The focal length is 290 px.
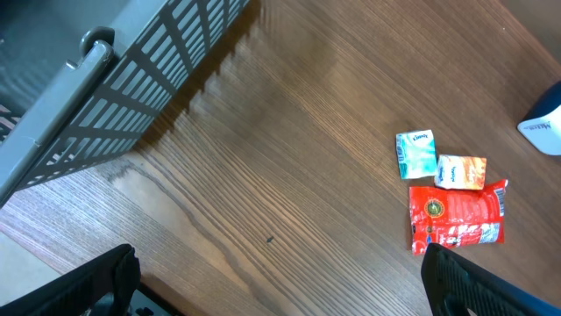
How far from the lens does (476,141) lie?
48.2 centimetres

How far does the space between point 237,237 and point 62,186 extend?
10.26 inches

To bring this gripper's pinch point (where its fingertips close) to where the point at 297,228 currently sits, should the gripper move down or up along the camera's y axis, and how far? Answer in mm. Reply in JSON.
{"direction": "down", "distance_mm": 75}

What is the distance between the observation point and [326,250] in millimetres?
452

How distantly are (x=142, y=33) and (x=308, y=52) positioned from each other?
29.8 cm

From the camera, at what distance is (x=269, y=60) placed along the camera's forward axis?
43.8 centimetres

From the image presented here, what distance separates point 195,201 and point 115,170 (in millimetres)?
122

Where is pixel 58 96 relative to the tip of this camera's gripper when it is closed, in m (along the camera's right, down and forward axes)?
(-0.130, -0.070, 0.070)

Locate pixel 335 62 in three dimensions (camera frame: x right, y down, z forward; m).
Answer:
(0.086, -0.152, 0.450)

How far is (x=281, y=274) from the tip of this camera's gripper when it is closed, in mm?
378

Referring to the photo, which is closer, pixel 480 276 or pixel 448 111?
pixel 480 276

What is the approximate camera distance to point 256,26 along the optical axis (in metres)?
0.434

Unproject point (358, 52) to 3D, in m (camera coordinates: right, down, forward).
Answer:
(0.123, -0.171, 0.455)

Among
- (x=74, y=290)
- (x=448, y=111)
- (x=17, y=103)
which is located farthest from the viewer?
(x=448, y=111)

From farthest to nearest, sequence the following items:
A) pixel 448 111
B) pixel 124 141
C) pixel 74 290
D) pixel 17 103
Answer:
pixel 448 111, pixel 17 103, pixel 124 141, pixel 74 290

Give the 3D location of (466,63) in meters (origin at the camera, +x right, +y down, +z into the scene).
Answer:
(0.314, -0.162, 0.478)

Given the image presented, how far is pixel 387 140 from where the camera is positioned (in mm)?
462

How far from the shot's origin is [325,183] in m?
0.450

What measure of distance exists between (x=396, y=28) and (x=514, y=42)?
0.709ft

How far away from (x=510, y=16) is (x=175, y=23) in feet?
1.844

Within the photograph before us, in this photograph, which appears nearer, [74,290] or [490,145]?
[74,290]

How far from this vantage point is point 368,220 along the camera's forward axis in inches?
18.11

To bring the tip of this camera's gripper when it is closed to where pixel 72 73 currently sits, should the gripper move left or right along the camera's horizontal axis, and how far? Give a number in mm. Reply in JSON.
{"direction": "left", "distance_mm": 122}

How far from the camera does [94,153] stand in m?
0.271

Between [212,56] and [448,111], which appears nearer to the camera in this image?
[212,56]

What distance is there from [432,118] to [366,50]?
0.157m

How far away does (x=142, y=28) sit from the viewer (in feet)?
0.623
